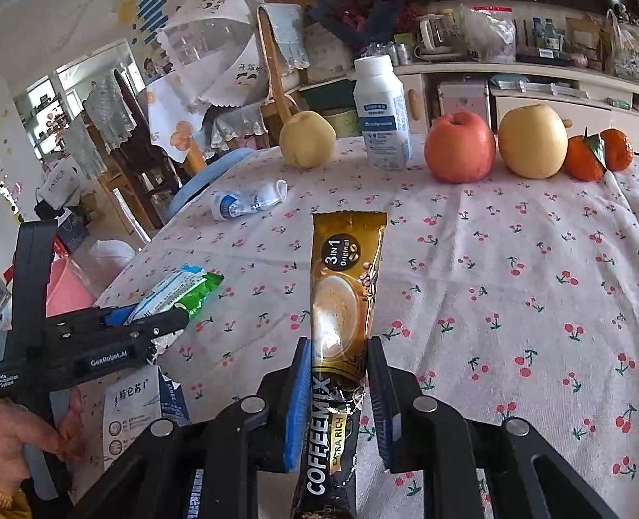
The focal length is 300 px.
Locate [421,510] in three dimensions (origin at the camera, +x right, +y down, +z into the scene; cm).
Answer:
(4.3, 11.3, 9.6)

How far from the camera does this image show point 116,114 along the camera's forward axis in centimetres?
104.0

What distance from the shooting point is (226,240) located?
12.85 inches

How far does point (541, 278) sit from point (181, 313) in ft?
0.89

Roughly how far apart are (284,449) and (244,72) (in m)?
1.42

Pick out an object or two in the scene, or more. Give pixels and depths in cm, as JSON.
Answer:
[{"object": "apple", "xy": [459, 146], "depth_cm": 24.4}, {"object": "white carton", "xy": [129, 413], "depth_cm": 14.5}, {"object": "pear", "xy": [307, 139], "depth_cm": 36.9}, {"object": "crumpled wrapper", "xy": [248, 201], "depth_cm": 33.9}, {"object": "coffee stick", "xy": [341, 318], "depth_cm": 10.7}, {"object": "bottle", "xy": [380, 113], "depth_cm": 29.1}]

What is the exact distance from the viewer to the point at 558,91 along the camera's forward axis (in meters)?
0.81

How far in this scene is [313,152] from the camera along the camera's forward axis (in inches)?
14.84

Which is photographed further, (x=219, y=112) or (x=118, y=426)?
(x=219, y=112)

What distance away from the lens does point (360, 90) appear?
0.936 ft

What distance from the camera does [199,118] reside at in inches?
48.52

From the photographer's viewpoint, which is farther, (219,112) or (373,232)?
(219,112)

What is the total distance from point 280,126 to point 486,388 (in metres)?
1.54

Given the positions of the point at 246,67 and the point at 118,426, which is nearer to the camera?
the point at 118,426

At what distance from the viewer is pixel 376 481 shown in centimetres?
11.4

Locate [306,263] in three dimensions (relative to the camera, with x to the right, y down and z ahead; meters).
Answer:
(-0.011, 0.003, 0.253)

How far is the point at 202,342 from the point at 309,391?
0.487 ft

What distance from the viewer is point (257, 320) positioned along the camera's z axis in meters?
0.22
